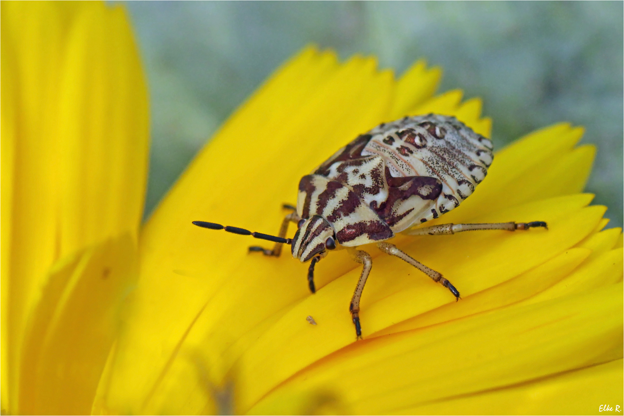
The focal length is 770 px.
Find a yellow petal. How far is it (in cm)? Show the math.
Location: (407, 290)
Opposite edges: (238, 371), (600, 209)
Span in the image = sqrt((600 - 238)^2 + (371 - 209)^2) = 397 px
Actual span: about 1.5 cm
Depth = focal length * actual span / span in the image = 770 * 1.5 / 397 = 2.9 cm
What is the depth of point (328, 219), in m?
0.03
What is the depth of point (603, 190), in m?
0.04
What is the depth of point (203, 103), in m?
0.04
